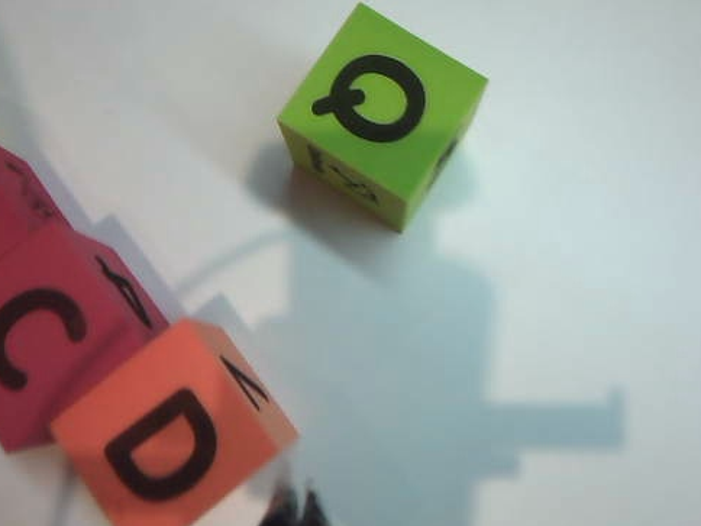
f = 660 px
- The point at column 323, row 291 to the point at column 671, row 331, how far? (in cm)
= 13.2
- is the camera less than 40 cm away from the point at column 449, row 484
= yes
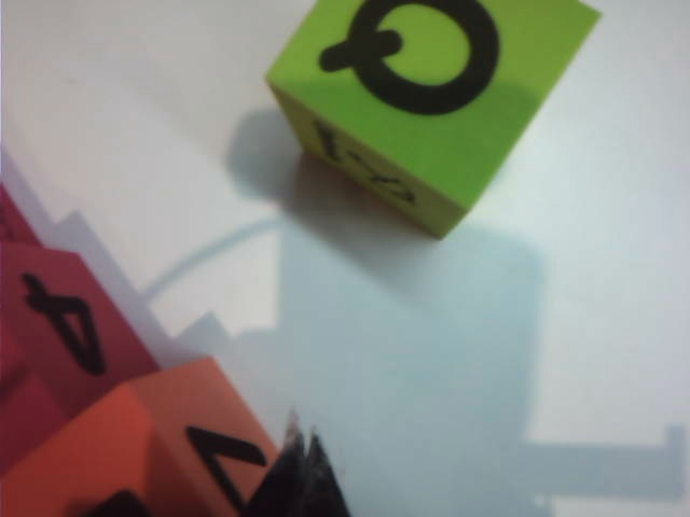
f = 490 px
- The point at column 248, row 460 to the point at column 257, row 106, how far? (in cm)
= 10.5
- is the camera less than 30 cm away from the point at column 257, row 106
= yes
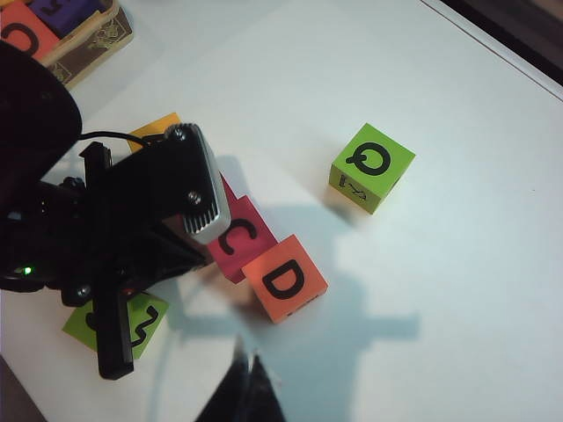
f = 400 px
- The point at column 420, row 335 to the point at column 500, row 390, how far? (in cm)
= 7.4
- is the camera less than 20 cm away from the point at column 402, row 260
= no
